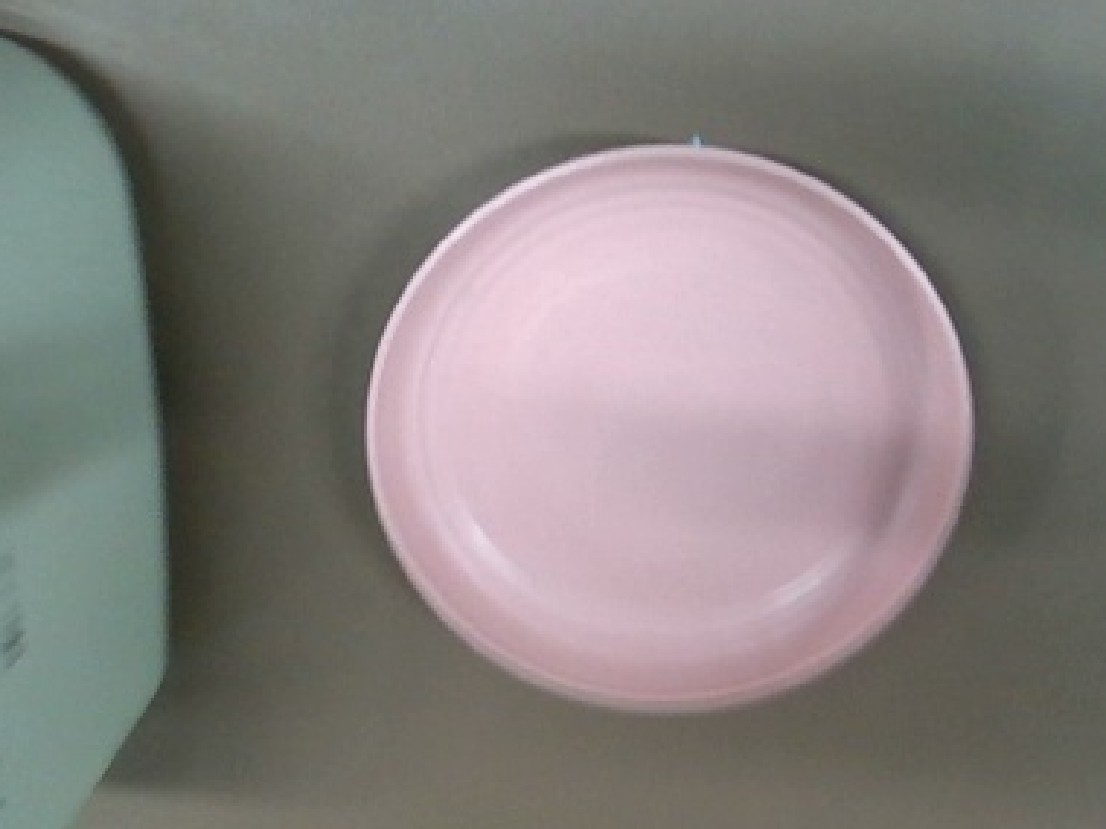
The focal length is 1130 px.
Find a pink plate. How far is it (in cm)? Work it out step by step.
Location: (670, 394)
Endpoints: (368, 427), (970, 427)
Apparent size = 970 − 368 = 602 px
Actual size ≈ 20.0 cm
Distance from the camera = focal length × actual size ÷ apparent size = 1130 × 20.0 ÷ 602 = 37.5 cm
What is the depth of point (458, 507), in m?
0.395
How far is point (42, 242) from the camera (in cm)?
29.4
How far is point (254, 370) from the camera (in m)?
0.380
